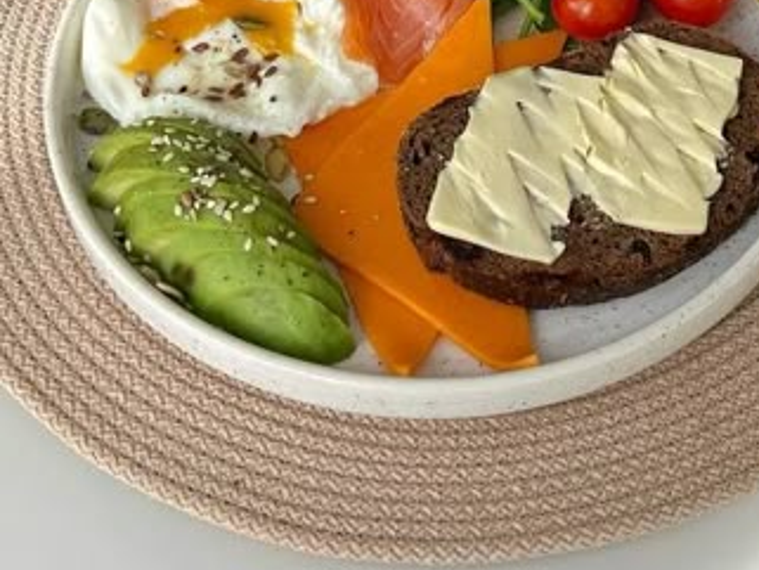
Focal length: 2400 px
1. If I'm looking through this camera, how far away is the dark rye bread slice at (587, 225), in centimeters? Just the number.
75.0
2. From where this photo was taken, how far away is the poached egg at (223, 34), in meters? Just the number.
0.800
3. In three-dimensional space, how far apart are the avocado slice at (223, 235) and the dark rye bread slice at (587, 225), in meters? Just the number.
0.113
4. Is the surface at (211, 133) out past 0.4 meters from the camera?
Yes.
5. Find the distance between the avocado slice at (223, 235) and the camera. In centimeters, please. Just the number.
74.0
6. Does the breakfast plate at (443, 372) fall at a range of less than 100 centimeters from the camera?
Yes.
